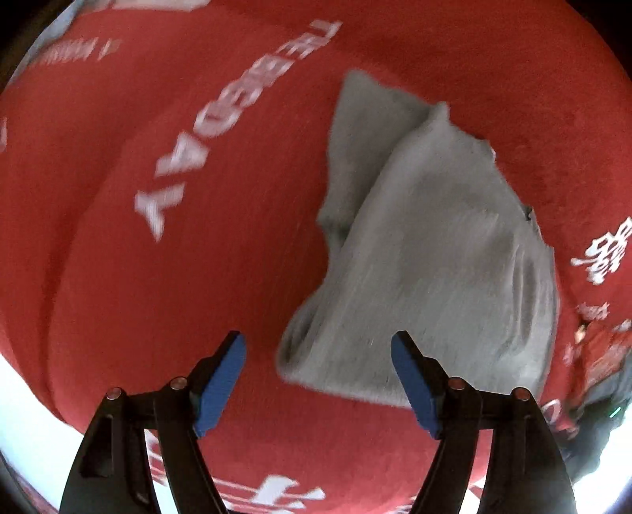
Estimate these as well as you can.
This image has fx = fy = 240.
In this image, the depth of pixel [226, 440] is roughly 12 centimeters.
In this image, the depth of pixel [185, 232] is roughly 13 centimeters.
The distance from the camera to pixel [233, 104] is 15 centimeters.
